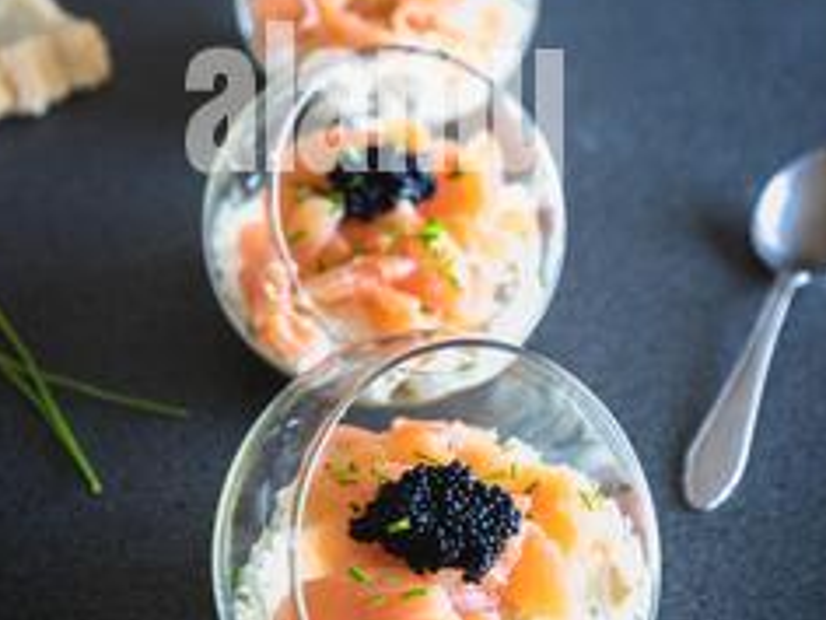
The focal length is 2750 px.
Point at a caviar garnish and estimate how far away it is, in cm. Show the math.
Position in the image: (439, 520)
Edges: (358, 516), (519, 527)
Apparent size = √((519 - 358)² + (527 - 516)²) = 161 px
Actual size ≈ 3.4 cm
Depth = focal length × actual size / apparent size = 2750 × 3.4 / 161 = 58.1 cm
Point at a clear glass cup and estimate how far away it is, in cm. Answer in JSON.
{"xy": [397, 607], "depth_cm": 56.4}
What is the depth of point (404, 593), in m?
0.566
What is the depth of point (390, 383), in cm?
58.9
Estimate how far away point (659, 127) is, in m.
0.784
